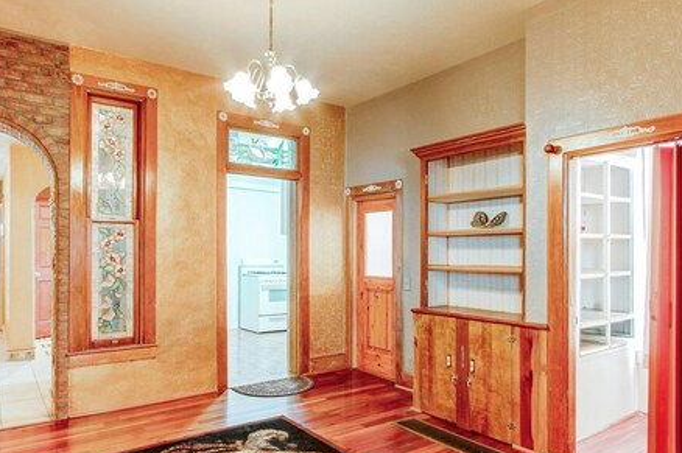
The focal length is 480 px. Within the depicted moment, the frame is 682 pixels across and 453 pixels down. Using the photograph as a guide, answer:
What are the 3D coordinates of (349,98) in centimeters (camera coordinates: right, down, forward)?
(9, -155, 583)

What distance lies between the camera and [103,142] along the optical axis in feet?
14.6

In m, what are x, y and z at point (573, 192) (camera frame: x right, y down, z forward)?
(1.68, -0.25, 3.56)

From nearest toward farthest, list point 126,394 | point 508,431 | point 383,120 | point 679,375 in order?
1. point 679,375
2. point 508,431
3. point 126,394
4. point 383,120

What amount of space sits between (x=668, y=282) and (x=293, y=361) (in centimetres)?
390

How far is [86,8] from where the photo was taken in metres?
3.55

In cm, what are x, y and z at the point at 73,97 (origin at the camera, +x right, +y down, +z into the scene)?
(-243, -117, 424)

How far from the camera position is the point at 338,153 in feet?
19.9

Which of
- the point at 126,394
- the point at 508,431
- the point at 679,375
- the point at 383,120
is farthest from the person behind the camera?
the point at 383,120

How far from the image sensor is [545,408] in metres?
3.52

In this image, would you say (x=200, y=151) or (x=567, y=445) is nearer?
(x=567, y=445)

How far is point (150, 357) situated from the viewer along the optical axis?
456 centimetres

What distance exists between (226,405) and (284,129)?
3049mm

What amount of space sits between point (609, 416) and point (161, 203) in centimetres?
446

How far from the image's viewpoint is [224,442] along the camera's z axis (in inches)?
142

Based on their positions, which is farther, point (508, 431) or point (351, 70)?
point (351, 70)

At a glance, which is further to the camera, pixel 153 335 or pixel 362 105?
pixel 362 105

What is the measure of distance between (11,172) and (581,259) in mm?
7232

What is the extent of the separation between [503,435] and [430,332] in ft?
3.33

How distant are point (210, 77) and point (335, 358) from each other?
359cm

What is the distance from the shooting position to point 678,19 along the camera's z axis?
9.64 ft

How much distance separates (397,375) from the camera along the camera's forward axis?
17.2ft

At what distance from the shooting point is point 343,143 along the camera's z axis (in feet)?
20.1
